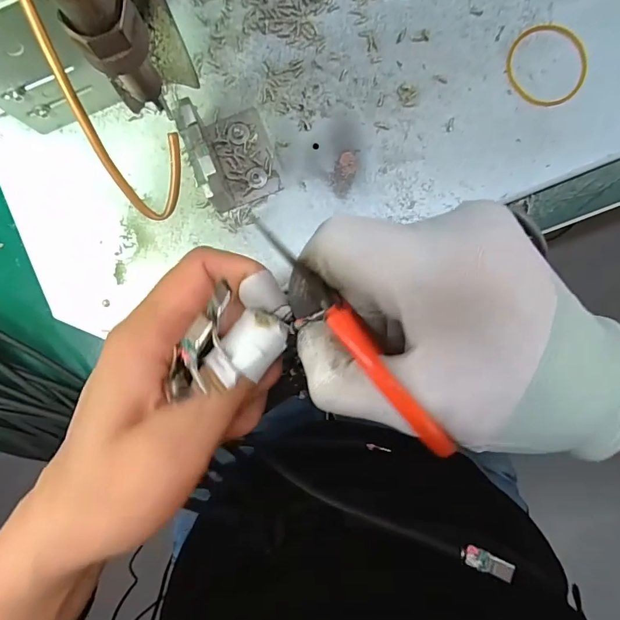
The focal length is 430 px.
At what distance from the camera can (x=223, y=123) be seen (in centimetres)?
24.8

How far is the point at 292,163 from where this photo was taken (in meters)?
0.251

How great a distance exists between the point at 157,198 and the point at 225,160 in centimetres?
4.6

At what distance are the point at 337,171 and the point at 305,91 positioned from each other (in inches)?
1.99

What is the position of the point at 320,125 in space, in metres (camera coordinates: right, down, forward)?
(0.006, -0.108, 0.252)

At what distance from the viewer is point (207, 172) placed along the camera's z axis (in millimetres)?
208

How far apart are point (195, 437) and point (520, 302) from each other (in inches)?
4.47

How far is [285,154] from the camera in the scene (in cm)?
25.1

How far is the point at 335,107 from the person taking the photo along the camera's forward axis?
0.828 feet

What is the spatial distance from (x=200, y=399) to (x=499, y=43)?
0.261m

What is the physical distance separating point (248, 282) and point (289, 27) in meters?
0.176

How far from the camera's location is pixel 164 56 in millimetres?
171

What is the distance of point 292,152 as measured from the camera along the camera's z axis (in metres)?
0.252

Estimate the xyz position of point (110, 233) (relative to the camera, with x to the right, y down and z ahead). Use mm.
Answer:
(-117, -45, 252)

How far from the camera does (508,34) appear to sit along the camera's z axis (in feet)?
0.826

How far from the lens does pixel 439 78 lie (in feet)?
0.825

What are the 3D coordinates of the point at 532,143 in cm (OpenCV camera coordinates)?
(13.1, -9.8, 25.2)

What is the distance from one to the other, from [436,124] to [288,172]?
91 millimetres

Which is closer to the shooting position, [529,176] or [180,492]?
[180,492]

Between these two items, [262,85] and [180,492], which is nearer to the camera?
[180,492]
